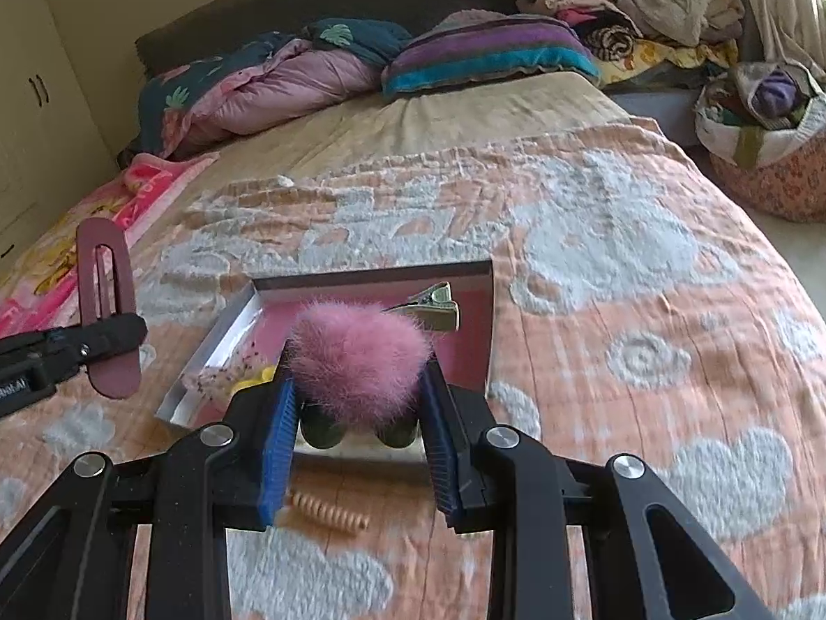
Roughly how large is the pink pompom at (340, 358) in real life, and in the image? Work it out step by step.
True size ≈ 3.5 cm
Opposite edges: (292, 341), (415, 384)
Size in pixels = √((415 - 292)² + (384 - 341)²) = 130 px
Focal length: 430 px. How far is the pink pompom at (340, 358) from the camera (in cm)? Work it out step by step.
Distance from the camera = focal length · true size / size in pixels = 430 · 3.5 / 130 = 11.6 cm
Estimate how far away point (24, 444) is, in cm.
41.0
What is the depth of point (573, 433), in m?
0.267
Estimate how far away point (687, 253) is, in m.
0.363
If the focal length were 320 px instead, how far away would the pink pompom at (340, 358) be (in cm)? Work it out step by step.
Distance from the camera = focal length · true size / size in pixels = 320 · 3.5 / 130 = 8.6 cm
